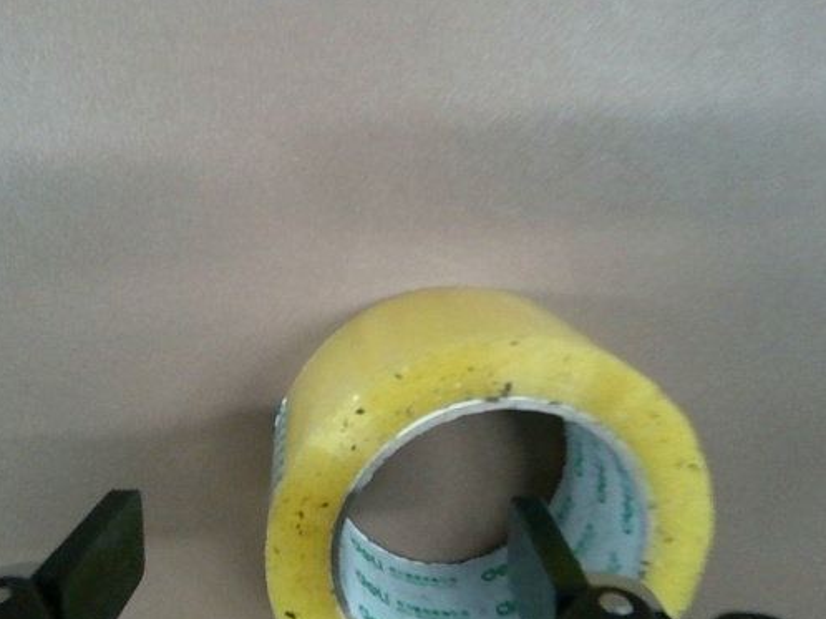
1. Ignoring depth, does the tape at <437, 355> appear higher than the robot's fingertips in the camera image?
yes
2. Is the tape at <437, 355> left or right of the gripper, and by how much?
right: 1.0 inches
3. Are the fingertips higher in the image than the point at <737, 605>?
yes
